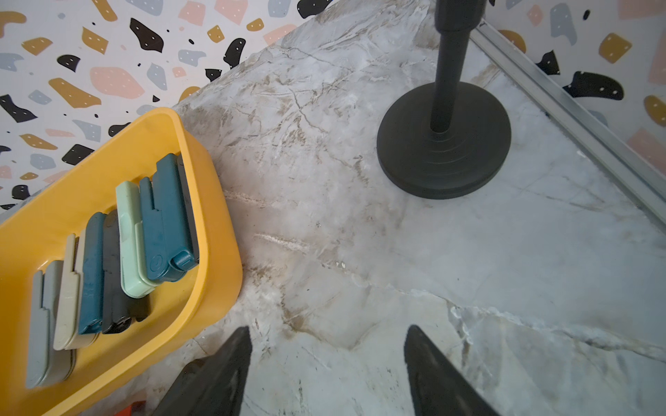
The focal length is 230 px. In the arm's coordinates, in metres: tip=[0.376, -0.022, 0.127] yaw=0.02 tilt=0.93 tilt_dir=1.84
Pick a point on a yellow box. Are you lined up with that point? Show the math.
Yellow box: pixel (193, 302)
Where the gripper would land if lowered straight down: (372, 330)
Gap right in the image ~ -0.116 m
Gap up in the image ~ 0.016 m
Image right, in the arm's axes = (cos(yaw), sin(yaw)) = (cos(0.02), sin(0.02)) = (1.000, 0.020)
Image up, in the arm's axes = (-sin(yaw), cos(yaw)) = (-0.020, 1.000)
Move = gap right * image right + gap up * image up = -0.116 * (1.000, 0.020) + 0.016 * (-0.020, 1.000) = (-0.116, 0.014) m
New position = tip + move = (0.376, -0.022) + (-0.116, 0.014) = (0.260, -0.008) m
Length of the move = sqrt((-0.116)**2 + 0.014**2) = 0.117 m
Lined up (within 0.02 m)? 0.117 >= 0.02, so no
